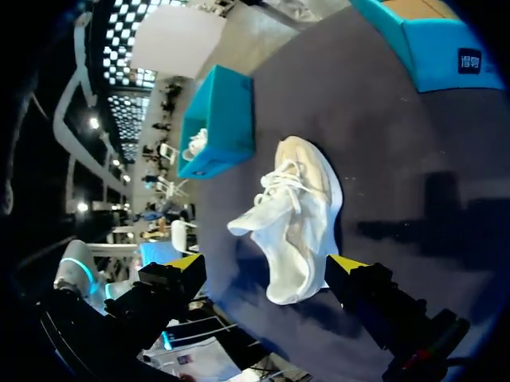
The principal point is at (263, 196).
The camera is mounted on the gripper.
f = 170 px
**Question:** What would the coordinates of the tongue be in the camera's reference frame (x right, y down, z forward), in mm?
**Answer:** [13, 14, 210]

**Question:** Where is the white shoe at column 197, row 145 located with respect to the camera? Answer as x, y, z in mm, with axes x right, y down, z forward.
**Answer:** [-237, -173, 523]

